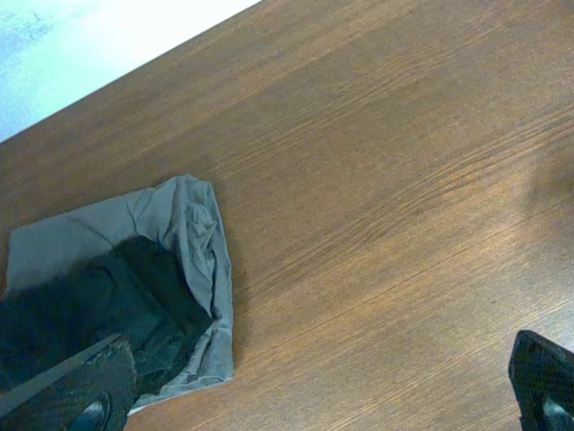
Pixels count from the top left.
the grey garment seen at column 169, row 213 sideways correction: Left by 7.8 inches
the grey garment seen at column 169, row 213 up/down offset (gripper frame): Down by 5.5 inches
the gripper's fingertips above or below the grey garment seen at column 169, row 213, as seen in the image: Below
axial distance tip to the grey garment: 14.5 inches
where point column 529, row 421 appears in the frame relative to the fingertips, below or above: Below
